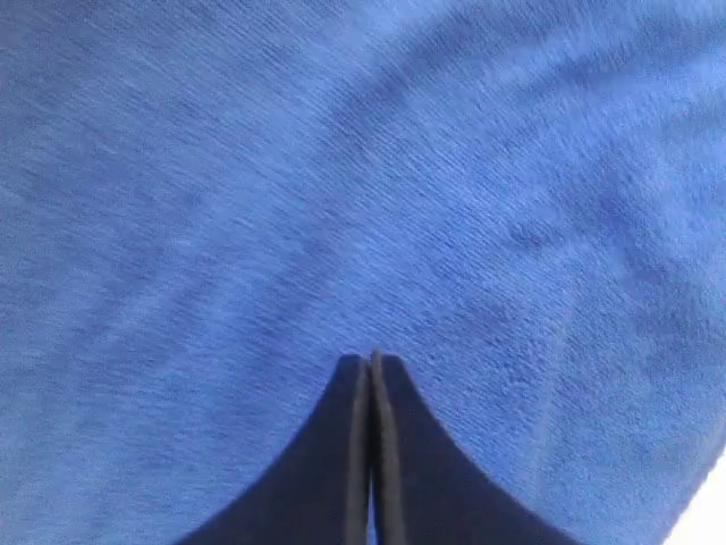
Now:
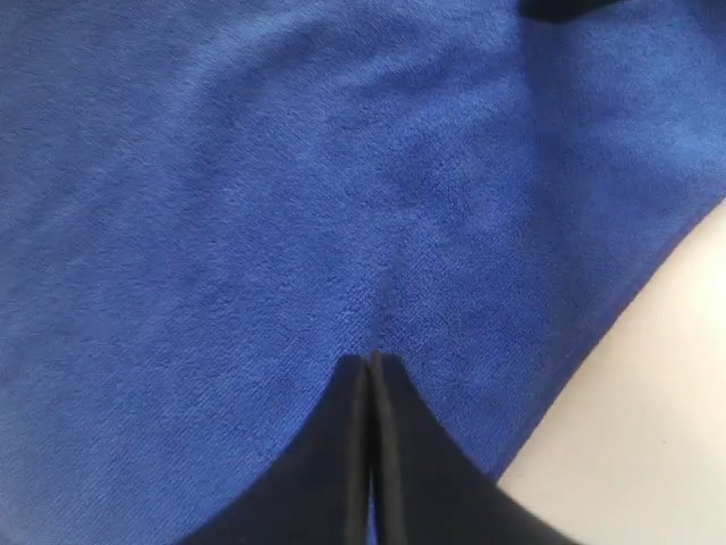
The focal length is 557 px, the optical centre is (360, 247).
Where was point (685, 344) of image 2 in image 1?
out of view
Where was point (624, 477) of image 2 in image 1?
out of view
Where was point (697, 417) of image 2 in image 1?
out of view
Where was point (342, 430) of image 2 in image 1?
on the gripper
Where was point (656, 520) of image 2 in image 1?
out of view
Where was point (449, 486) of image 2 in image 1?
on the gripper
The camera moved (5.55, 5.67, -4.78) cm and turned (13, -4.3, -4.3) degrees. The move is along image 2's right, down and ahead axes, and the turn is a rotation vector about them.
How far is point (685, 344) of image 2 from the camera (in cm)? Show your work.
Same point in image 1: out of view, so can't triangulate
Estimated depth ≈ 21.5 cm
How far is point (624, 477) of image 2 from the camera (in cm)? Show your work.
Same point in image 1: out of view, so can't triangulate
Estimated depth ≈ 20.6 cm
